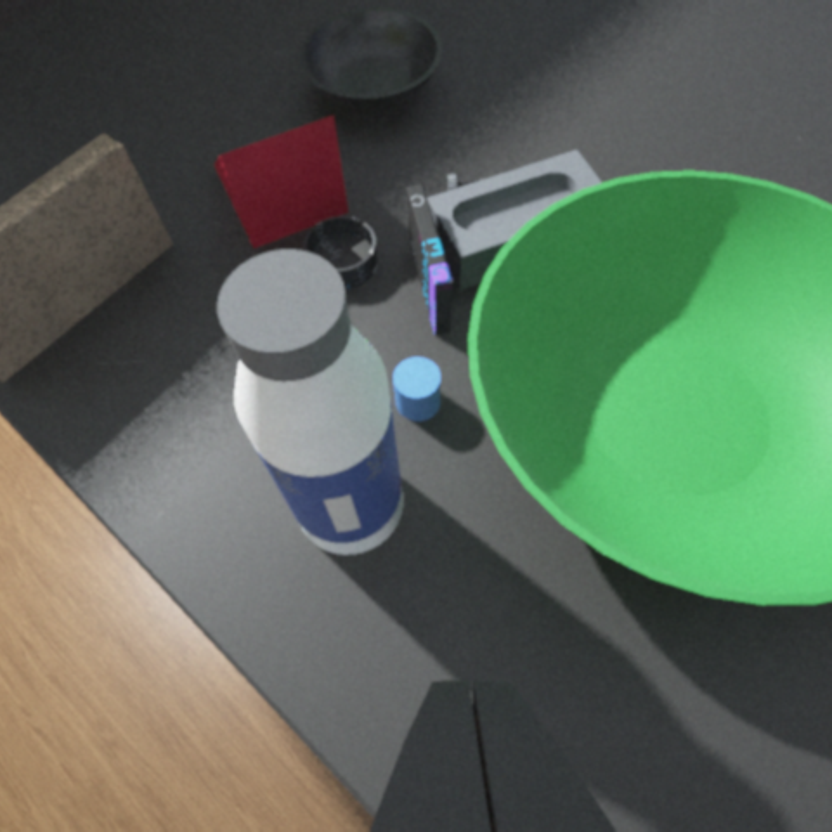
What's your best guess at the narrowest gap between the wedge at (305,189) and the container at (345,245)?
around 1.3 cm

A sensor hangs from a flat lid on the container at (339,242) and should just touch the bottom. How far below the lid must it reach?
around 1.1 cm

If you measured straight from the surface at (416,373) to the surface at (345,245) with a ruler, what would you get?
around 9.6 cm

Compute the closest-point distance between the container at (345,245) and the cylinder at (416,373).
around 6.2 cm

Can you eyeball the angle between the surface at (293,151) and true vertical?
around 0°

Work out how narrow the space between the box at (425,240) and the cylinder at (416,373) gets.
around 2.6 cm

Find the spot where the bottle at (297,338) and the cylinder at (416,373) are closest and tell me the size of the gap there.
around 2.3 cm

